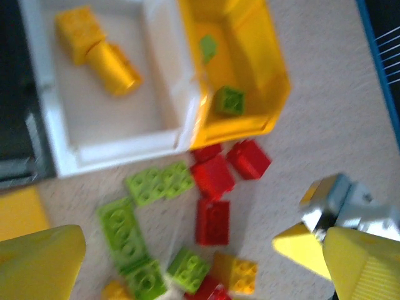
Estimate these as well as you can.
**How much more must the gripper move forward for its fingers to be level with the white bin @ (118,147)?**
Roughly 119 mm.

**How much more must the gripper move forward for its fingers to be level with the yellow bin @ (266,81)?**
Roughly 233 mm.

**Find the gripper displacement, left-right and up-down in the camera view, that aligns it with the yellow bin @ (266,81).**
Right 75 mm, up 13 mm.

